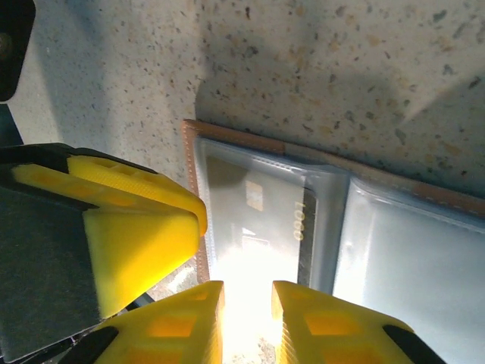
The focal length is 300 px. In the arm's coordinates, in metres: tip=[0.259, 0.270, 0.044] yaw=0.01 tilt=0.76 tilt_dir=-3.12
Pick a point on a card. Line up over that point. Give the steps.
Card: pixel (261, 216)
Going straight down, the gripper lands at: (295, 257)
Error right in the picture: about -0.016 m
Error up in the picture: about 0.010 m
Picture right, in the arm's axes = (cos(yaw), sin(yaw)) = (cos(0.01), sin(0.01)) = (1.000, 0.010)
Picture up, in the arm's axes = (-sin(yaw), cos(yaw)) = (-0.010, 1.000)
Move = error right * picture right + error up * picture up = -0.016 * (1.000, 0.010) + 0.010 * (-0.010, 1.000) = (-0.016, 0.010) m
New position = tip + move = (0.259, 0.270) + (-0.016, 0.010) = (0.243, 0.280) m
Distance to move = sqrt((-0.016)^2 + 0.010^2) = 0.019 m
Lined up before the move (within 0.02 m)? 0.019 < 0.02, so yes
